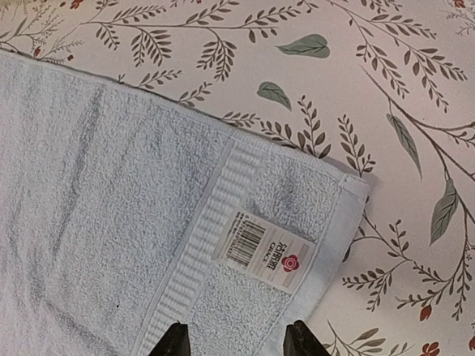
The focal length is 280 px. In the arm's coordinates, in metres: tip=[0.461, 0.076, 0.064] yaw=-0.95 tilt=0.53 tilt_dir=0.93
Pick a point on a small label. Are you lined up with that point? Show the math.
Small label: pixel (259, 249)
Spot straight below the gripper: (253, 292)
Error right in the picture ≈ 0.004 m
Error up in the picture ≈ 0.024 m
Picture right, in the arm's axes = (cos(yaw), sin(yaw)) = (cos(-0.95), sin(-0.95)) = (0.582, -0.813)
Picture up, in the arm's axes = (-sin(yaw), cos(yaw)) = (0.813, 0.582)
Move = error right × picture right + error up × picture up = 0.004 × (0.582, -0.813) + 0.024 × (0.813, 0.582) = (0.022, 0.011) m
Target = tip + move = (0.461, 0.076) + (0.022, 0.011) = (0.483, 0.087) m
Length of the move = √(0.022² + 0.011²) = 0.025 m
Lined up (within 0.02 m)? 0.025 ≥ 0.02, so no
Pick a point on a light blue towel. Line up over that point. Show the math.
Light blue towel: pixel (108, 188)
Spot straight below the gripper: (253, 292)
Error right in the picture ≈ -0.093 m
Error up in the picture ≈ 0.062 m
Picture right, in the arm's axes = (cos(yaw), sin(yaw)) = (cos(-0.95), sin(-0.95)) = (0.582, -0.813)
Picture up, in the arm's axes = (-sin(yaw), cos(yaw)) = (0.813, 0.582)
Move = error right × picture right + error up × picture up = -0.093 × (0.582, -0.813) + 0.062 × (0.813, 0.582) = (-0.004, 0.112) m
Target = tip + move = (0.461, 0.076) + (-0.004, 0.112) = (0.457, 0.188) m
Length of the move = √((-0.004)² + 0.112²) = 0.112 m
Already lined up (within 0.02 m)? 0.112 ≥ 0.02, so no
